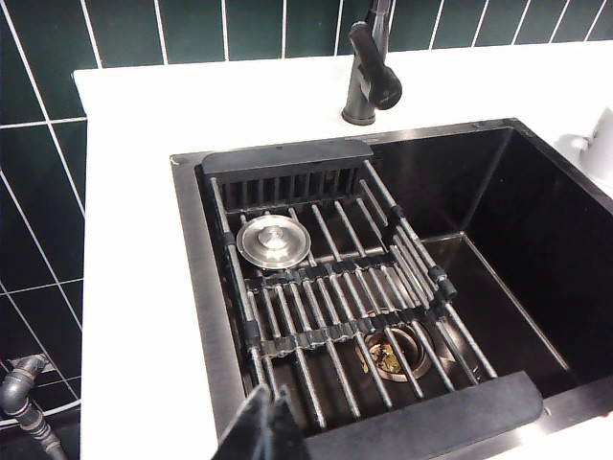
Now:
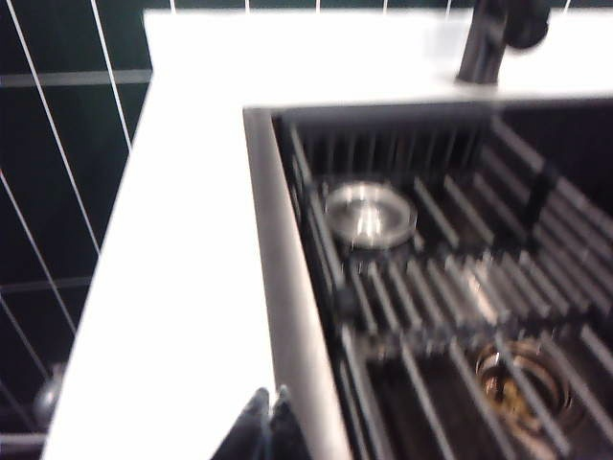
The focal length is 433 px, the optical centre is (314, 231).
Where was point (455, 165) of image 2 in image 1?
[342, 190]
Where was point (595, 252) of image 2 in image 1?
[421, 270]
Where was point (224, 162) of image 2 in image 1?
[161, 220]
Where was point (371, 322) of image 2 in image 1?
[276, 330]
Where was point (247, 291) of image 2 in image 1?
[188, 333]
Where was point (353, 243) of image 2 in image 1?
[264, 266]
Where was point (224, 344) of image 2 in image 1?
[177, 372]
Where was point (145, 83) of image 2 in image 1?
[79, 123]
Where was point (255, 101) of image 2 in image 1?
[180, 150]
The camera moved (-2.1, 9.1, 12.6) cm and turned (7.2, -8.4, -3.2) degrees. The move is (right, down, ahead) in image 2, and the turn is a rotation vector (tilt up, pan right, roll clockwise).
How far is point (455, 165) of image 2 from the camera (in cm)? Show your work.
Same point in image 1: (342, 190)
Lens distortion: small
With the camera's turn undone = (342, 190) rotated by (-7.2, 8.4, 3.2) degrees = (407, 248)
Shift in y = 248 - 165 = 83 px
Pixels from centre = 248 - 231 = 17 px
Depth = (focal length * move down - pixels from centre * move ahead) / shift = (433 * 9.1 - 17 * 12.6) / 83 = (3940.3 - 214.2) / 83 = 3726.1 / 83 = 44.9 cm
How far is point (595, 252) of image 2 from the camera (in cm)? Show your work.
Same point in image 1: (421, 270)
Lens distortion: small
With the camera's turn undone = (421, 270) rotated by (-7.2, 8.4, 3.2) degrees = (490, 337)
Shift in x = 490 - 595 = -105 px
Pixels from centre = 490 - 314 = 176 px
Depth = (focal length * move right - pixels from centre * move ahead) / shift = (433 * (-2.1) - 176 * 12.6) / (-105) = (-909.3 - 2217.6) / (-105) = -3126.9 / (-105) = 29.8 cm
